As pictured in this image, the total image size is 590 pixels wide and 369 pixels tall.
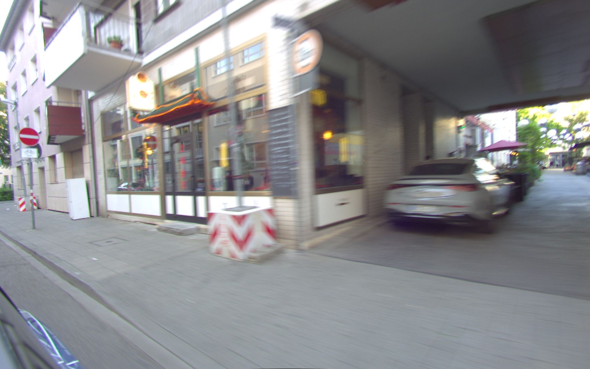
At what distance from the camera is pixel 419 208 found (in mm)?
5412

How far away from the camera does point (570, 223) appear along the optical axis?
6253 millimetres

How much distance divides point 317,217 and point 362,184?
1.99 m

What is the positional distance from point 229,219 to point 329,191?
1.98 metres

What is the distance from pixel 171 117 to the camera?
751cm

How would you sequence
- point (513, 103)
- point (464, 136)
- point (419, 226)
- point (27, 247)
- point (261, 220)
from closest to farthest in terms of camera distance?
1. point (261, 220)
2. point (419, 226)
3. point (27, 247)
4. point (513, 103)
5. point (464, 136)

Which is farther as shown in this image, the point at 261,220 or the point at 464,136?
the point at 464,136

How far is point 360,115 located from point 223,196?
3535mm

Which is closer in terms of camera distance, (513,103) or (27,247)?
(27,247)

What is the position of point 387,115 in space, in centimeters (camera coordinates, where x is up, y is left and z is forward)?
(168, -247, 785)

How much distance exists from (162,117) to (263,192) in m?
3.41

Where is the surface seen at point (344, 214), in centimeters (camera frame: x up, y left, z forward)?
(-60, -108, 617)

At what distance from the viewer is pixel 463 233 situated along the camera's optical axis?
5.23 m

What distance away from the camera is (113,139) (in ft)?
35.7

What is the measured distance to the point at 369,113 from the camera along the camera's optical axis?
713cm

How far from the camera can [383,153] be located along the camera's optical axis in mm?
7749

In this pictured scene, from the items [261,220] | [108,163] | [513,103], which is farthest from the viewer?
[513,103]

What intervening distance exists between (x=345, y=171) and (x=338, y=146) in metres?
0.59

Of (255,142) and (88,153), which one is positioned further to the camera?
(88,153)

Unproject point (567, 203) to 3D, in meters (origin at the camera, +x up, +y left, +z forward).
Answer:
(-0.60, -8.35, 9.24)

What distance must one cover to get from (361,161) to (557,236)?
368 centimetres

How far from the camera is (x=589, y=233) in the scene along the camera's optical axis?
5363mm

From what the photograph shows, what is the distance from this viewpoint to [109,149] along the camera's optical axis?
1124 cm
